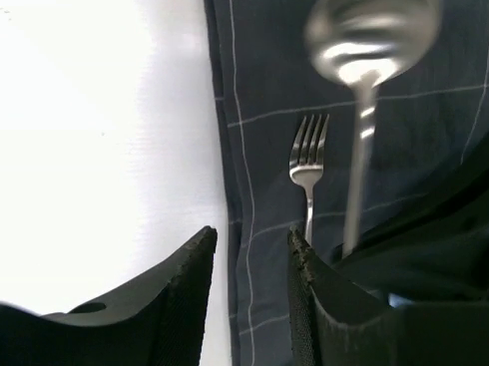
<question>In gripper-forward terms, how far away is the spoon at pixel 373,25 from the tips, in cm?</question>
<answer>Along the gripper's pointing direction, the spoon at pixel 373,25 lies ahead of the fingertips by 11.1 cm.</answer>
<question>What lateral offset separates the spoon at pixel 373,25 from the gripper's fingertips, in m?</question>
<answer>With respect to the gripper tips, the lateral displacement of the spoon at pixel 373,25 is 0.062 m to the right.</answer>
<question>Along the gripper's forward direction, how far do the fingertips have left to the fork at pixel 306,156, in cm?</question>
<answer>The axial distance from the jaws to the fork at pixel 306,156 is 11.8 cm.</answer>
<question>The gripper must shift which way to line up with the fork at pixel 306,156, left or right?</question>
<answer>Measured against the claw, the fork at pixel 306,156 lies right.</answer>
